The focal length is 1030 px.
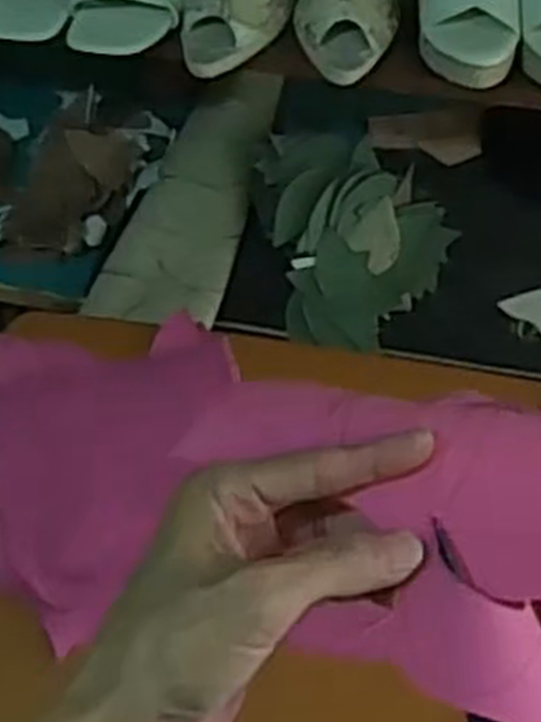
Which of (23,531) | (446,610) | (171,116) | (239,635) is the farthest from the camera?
(171,116)

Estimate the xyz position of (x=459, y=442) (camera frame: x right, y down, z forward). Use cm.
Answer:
(7.4, 3.1, 41.0)

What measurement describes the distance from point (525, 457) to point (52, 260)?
733mm

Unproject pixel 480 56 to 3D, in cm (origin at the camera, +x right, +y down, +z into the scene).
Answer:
(17.0, -24.6, 80.8)

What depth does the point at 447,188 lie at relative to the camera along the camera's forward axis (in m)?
1.126

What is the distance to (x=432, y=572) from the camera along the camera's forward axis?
39.8 cm

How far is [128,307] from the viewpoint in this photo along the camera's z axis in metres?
0.977

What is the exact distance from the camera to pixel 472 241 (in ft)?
3.741

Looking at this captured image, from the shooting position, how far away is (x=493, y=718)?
0.383 metres

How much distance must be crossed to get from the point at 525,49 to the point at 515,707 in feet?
1.947

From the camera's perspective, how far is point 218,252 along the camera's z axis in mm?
1010

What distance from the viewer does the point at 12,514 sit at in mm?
807

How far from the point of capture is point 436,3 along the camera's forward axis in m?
0.822

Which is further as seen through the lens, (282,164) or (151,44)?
(282,164)

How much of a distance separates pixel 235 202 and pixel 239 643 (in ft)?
2.336

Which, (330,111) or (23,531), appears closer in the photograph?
(23,531)

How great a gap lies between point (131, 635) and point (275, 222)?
2.177ft

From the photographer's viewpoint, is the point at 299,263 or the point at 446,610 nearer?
the point at 446,610

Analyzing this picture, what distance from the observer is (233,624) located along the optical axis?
1.169 feet

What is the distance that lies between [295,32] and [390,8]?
84 millimetres

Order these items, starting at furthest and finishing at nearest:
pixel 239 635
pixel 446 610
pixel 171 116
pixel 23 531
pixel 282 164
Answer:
pixel 171 116 → pixel 282 164 → pixel 23 531 → pixel 446 610 → pixel 239 635

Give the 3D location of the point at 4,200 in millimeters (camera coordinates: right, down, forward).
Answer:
(-279, -169, 1079)

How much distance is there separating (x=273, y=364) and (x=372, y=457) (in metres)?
0.573
